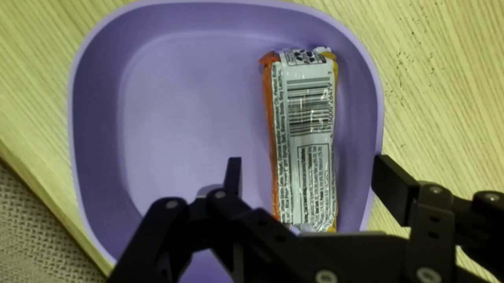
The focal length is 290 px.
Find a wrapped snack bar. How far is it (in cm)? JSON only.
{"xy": [303, 118], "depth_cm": 16.2}
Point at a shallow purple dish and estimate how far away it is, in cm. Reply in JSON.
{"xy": [177, 110], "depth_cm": 19.5}
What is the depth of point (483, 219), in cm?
10.7
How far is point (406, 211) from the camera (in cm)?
12.8
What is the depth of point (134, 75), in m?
0.190
